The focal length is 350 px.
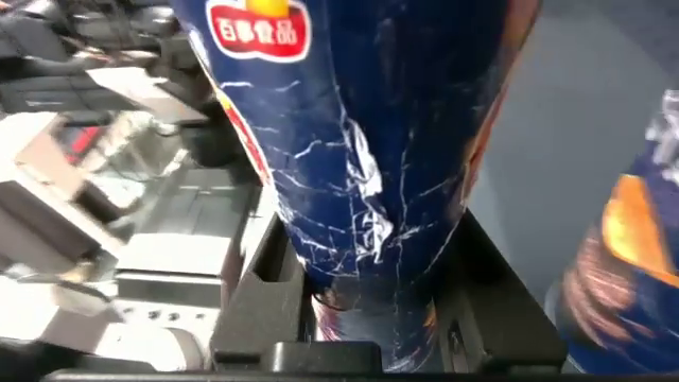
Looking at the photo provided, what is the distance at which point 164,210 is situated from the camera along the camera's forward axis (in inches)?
19.17

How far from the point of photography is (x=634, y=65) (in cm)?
34.9

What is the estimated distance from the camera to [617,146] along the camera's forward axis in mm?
283

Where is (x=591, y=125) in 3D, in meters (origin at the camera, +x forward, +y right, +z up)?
(0.304, 0.224, 0.057)

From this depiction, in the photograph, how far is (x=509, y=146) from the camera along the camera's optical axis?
1.001 ft

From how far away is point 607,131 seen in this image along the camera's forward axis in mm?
297

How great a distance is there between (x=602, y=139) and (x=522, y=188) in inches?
3.57

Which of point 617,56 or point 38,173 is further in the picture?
point 38,173

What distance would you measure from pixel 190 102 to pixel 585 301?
43.3 cm

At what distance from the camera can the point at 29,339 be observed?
1.105 ft

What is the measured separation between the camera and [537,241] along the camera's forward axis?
0.239 m

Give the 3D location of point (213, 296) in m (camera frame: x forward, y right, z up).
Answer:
(0.412, -0.148, -0.127)

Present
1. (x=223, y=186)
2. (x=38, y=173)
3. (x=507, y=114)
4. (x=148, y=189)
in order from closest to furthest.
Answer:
(x=507, y=114)
(x=223, y=186)
(x=38, y=173)
(x=148, y=189)

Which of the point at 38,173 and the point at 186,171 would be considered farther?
the point at 38,173

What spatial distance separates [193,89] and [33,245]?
62.47 inches

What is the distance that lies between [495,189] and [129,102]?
1.454 ft

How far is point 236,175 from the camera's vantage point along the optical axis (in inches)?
19.91

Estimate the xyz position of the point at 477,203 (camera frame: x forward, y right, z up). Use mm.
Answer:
(269, 109, -10)

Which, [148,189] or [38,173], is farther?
[148,189]

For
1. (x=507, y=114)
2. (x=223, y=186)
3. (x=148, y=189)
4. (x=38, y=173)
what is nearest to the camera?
(x=507, y=114)

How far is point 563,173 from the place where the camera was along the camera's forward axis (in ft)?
0.902

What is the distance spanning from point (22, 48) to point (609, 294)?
0.585 metres

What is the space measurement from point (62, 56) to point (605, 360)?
562 mm
